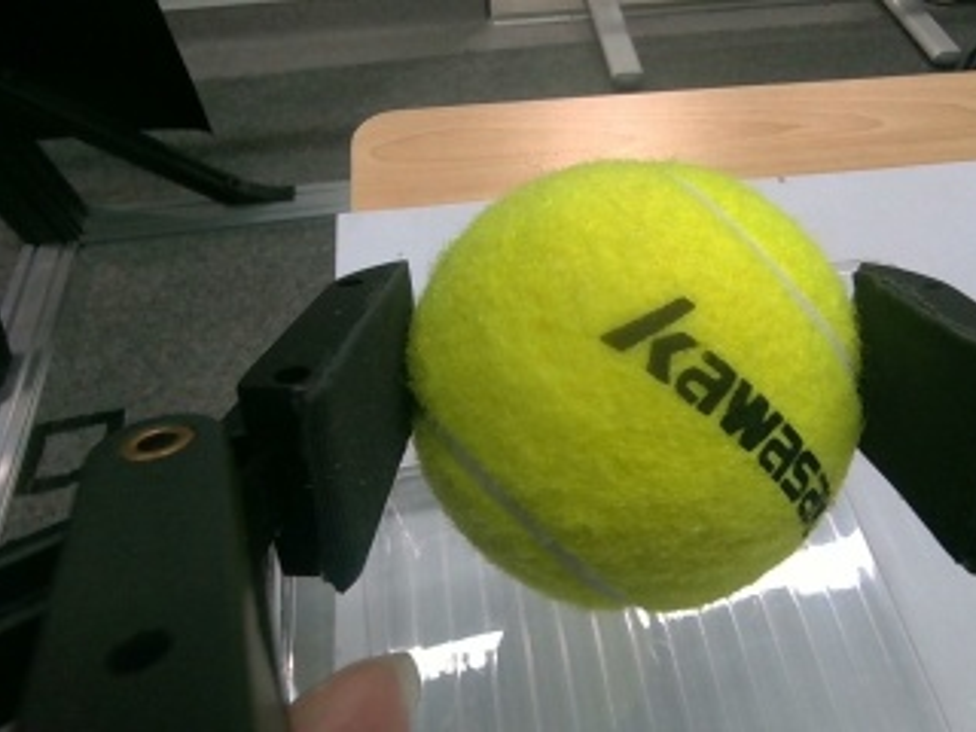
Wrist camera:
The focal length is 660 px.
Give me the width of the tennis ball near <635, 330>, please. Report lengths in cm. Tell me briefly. The physical width of the tennis ball near <635, 330> comes out to 5.3cm.
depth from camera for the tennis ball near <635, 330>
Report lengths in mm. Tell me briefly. The estimated depth of the tennis ball near <635, 330> from the camera is 67mm.
